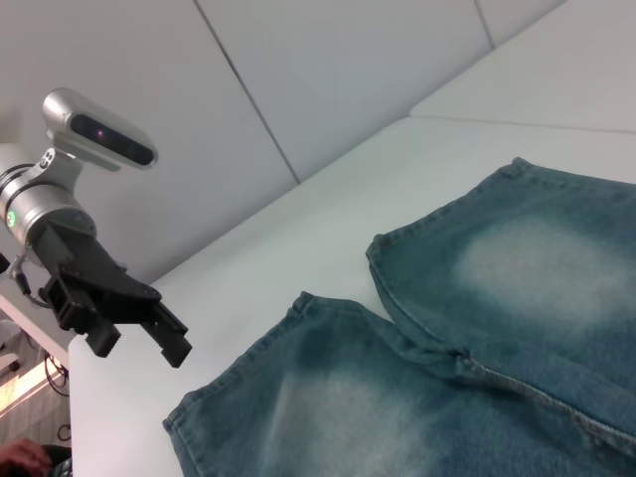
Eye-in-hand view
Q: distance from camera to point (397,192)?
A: The depth of point (397,192) is 706 mm.
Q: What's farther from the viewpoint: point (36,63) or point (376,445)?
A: When point (36,63) and point (376,445) are compared by camera distance, the farther is point (36,63).
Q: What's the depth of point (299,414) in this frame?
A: Point (299,414) lies at roughly 454 mm from the camera.
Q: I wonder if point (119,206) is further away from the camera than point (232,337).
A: yes
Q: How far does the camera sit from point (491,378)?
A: The estimated depth of point (491,378) from the camera is 371 mm.
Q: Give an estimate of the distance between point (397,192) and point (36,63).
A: Point (397,192) and point (36,63) are 469 mm apart.
